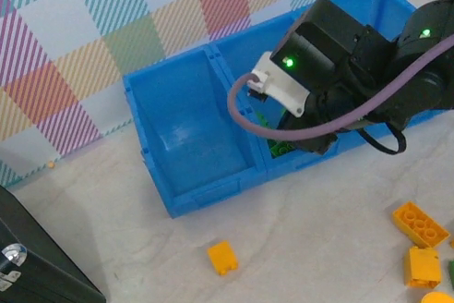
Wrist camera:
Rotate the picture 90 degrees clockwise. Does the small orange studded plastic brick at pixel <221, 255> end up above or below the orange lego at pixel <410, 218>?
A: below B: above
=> B
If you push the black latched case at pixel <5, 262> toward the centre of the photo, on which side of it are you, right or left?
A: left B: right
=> A
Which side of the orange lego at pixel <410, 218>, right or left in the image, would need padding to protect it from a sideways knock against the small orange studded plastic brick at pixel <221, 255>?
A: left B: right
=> A
